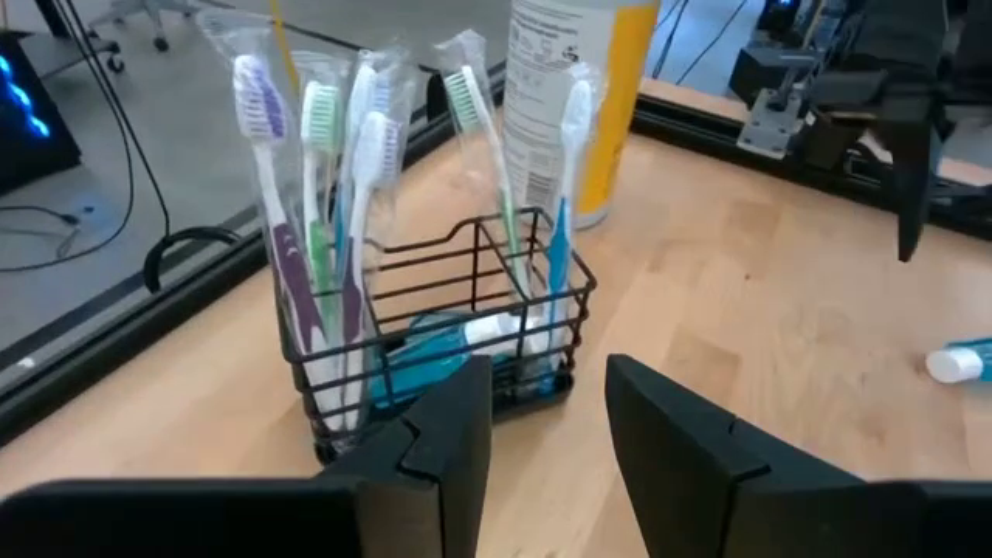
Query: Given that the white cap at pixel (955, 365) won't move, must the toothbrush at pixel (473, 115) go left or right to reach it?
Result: Right.
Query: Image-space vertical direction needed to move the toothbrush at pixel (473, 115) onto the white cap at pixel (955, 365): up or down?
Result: Down.
